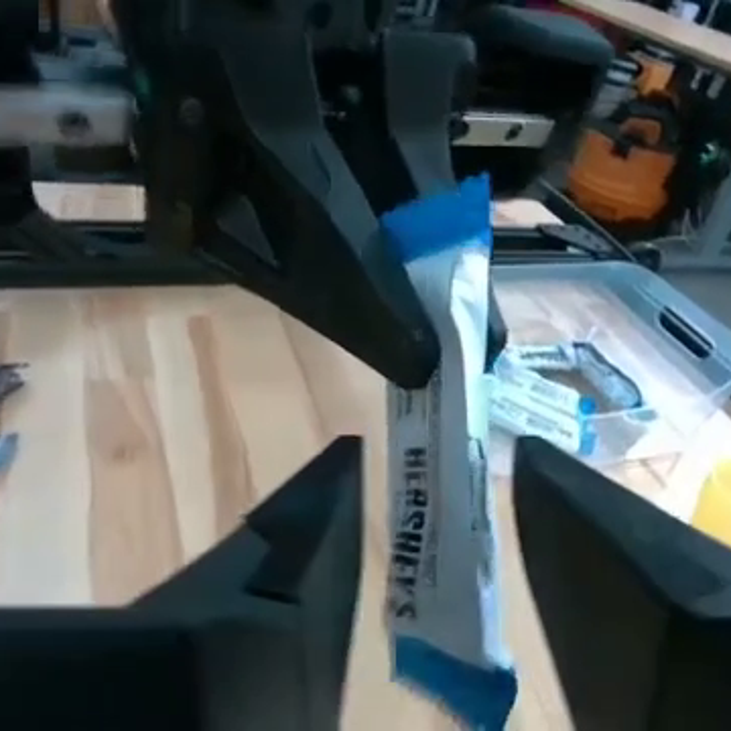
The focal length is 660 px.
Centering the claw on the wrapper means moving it four millimetres to the left and thirty-six millimetres up.
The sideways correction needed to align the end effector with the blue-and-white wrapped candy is three millimetres to the left.
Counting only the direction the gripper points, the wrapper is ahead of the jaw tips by twenty-four millimetres.
